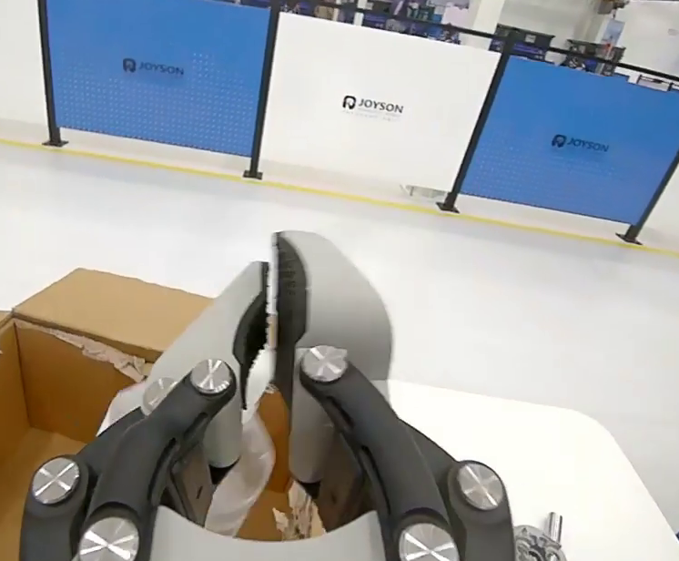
the spot at pixel (445, 49) depth value: 8.8 feet
distance between the spot at pixel (600, 443) and the spot at pixel (445, 49): 8.6 feet
further back: the spot at pixel (249, 230) or the spot at pixel (502, 94): The spot at pixel (502, 94)
